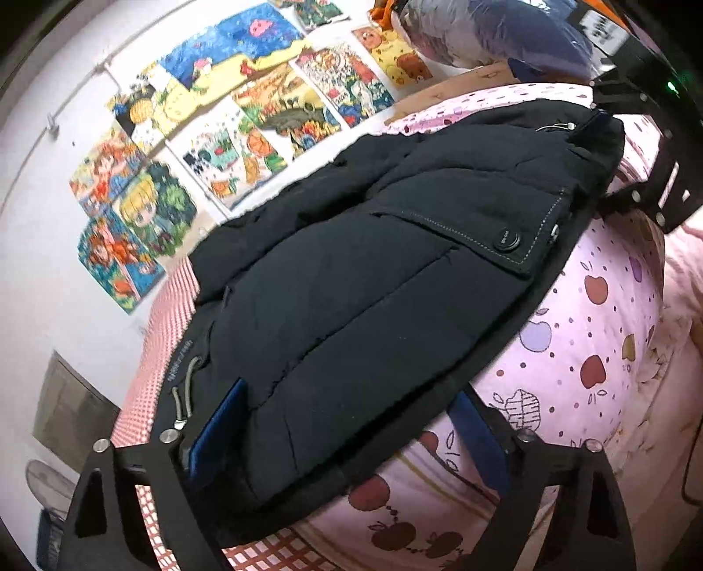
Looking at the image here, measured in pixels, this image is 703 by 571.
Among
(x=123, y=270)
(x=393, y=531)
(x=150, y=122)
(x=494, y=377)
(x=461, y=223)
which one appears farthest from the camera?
(x=123, y=270)

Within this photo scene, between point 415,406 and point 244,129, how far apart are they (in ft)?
3.242

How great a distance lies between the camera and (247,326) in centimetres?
13.4

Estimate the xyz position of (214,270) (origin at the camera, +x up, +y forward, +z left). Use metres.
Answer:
(0.054, 0.393, 0.211)

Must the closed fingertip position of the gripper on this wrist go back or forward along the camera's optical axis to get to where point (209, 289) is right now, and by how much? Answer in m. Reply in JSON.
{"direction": "forward", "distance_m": 0.244}

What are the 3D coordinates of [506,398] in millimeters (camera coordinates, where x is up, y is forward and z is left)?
(-39, 94, -66)

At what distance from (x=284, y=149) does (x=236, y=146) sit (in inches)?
6.81

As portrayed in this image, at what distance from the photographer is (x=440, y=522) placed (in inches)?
3.01

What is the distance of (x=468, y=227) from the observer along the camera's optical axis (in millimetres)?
121

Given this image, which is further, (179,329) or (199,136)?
(199,136)

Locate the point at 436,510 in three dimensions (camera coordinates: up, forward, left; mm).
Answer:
(-81, 80, -35)

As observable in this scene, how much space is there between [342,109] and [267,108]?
0.286 meters

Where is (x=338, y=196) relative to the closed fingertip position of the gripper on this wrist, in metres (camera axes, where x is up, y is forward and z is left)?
(0.181, 0.216, 0.012)

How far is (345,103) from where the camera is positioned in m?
0.827

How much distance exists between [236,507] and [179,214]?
0.950 m

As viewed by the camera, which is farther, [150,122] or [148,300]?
[148,300]

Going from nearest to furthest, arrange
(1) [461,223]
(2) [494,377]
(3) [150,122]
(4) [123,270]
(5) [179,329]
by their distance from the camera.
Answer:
(2) [494,377], (1) [461,223], (5) [179,329], (3) [150,122], (4) [123,270]

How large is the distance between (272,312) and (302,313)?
0.019 m

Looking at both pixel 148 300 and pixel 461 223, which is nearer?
pixel 461 223

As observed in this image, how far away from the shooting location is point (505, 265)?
10.1cm

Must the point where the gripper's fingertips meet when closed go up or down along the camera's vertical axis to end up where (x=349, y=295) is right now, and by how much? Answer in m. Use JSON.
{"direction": "up", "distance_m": 0.039}

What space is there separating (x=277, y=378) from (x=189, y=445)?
0.049m

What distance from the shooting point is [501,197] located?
0.388ft

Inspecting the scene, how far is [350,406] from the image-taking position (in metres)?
0.091

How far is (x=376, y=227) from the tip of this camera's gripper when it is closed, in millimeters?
81

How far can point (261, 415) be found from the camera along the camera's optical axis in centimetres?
9.9

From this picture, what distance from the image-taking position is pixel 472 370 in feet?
0.330
